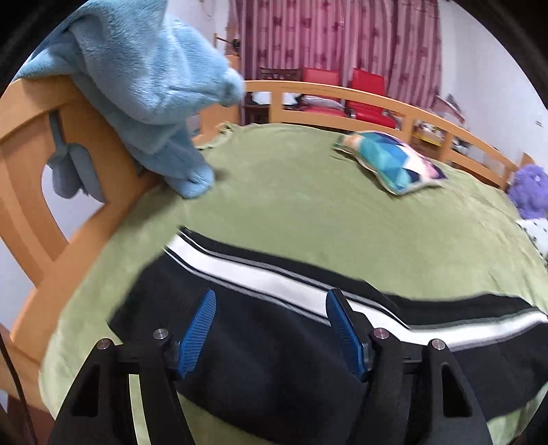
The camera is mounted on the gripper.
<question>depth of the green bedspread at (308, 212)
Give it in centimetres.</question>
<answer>Roughly 45 centimetres.</answer>
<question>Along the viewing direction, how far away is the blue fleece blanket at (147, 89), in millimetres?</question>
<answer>Approximately 223 millimetres.</answer>
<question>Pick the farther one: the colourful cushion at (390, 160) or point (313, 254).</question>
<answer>I think the colourful cushion at (390, 160).</answer>
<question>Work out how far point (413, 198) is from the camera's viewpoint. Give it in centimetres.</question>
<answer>About 53 centimetres from the camera.</answer>
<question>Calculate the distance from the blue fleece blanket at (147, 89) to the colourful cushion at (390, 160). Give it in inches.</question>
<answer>About 25 inches.</answer>
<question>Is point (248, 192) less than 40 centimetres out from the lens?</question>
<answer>No.</answer>
